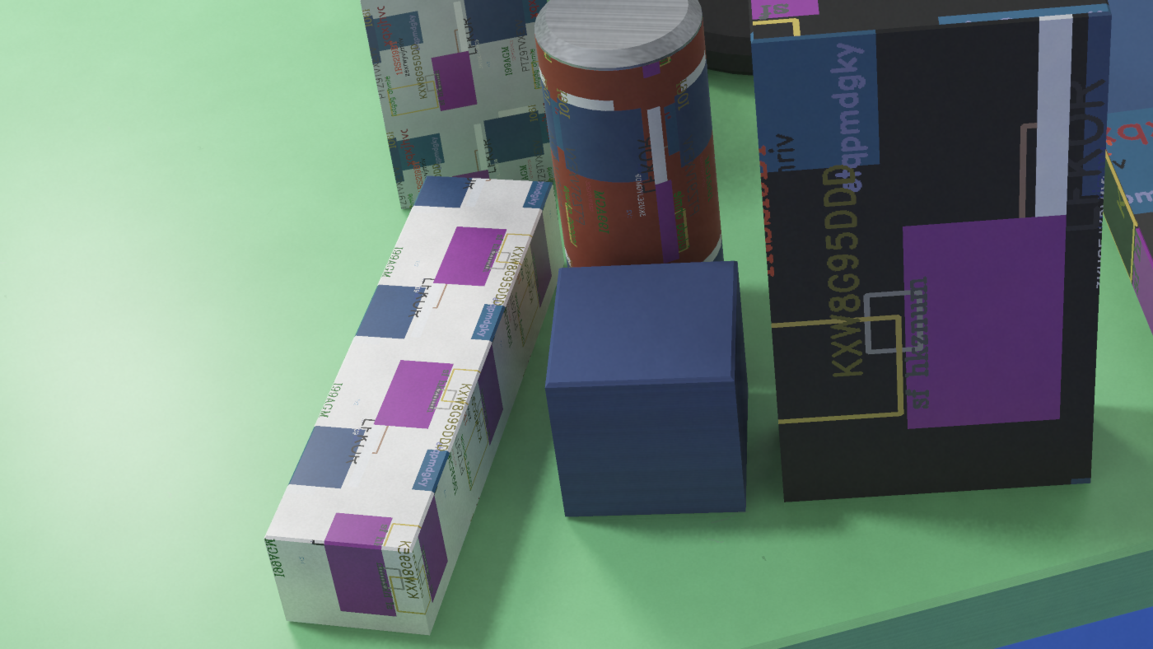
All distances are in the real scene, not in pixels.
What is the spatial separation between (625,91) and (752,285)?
0.443 feet

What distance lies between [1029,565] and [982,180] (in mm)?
128

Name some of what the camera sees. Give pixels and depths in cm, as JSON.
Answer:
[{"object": "box", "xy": [932, 239], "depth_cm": 68.2}, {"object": "can", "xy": [630, 130], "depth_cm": 73.5}]

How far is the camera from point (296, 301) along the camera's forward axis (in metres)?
0.86

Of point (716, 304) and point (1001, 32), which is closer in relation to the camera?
point (1001, 32)

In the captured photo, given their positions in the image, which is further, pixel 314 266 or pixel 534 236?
pixel 314 266

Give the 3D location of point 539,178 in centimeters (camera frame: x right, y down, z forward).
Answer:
(-1.4, -5.6, 89.6)

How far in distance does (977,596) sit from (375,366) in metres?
0.21

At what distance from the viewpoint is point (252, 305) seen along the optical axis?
860 millimetres

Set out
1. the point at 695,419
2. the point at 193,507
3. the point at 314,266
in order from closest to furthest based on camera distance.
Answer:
the point at 695,419, the point at 193,507, the point at 314,266

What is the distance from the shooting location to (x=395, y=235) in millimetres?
883

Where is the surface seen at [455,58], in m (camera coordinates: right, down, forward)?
(-0.044, -0.097, 0.855)

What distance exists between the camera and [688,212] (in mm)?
763

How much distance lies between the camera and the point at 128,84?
0.98 m

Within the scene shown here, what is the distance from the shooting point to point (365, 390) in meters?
0.76

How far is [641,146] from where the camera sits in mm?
739

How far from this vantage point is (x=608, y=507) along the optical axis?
0.75 meters

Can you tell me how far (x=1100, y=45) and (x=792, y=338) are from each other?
5.15 inches
